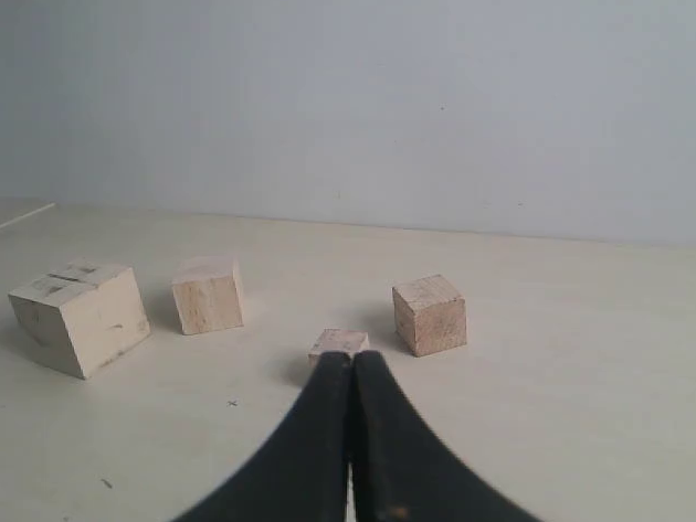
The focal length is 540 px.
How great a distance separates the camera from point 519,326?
0.523 meters

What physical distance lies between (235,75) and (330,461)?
2.453ft

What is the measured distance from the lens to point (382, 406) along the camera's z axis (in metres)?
0.092

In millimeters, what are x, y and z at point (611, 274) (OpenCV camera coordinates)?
(287, 14, 598)

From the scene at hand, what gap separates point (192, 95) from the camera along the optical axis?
792 mm

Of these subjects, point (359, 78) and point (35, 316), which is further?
point (359, 78)

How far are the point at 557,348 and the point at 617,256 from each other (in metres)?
0.208

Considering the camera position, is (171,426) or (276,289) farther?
(276,289)

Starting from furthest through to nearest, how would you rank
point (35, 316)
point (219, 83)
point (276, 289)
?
point (219, 83) > point (276, 289) > point (35, 316)

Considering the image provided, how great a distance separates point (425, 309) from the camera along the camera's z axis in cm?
47.0

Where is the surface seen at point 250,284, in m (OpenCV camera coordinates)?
(-0.115, 0.027, 0.641)

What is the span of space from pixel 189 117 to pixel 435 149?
1.238 feet

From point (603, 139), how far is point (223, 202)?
54.8 centimetres

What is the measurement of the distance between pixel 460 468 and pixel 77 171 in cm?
101.7

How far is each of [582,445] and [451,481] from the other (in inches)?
14.37

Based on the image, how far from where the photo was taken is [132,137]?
0.870m

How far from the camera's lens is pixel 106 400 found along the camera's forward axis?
47.1 cm

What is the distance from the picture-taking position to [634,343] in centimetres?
48.5

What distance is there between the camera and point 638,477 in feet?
1.185

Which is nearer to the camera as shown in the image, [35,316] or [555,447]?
[555,447]

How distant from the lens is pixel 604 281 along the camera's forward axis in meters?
0.585

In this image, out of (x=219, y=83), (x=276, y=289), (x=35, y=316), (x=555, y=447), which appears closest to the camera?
(x=555, y=447)

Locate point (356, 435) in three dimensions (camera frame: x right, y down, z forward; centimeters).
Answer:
(0.1, 3.1, 10.0)
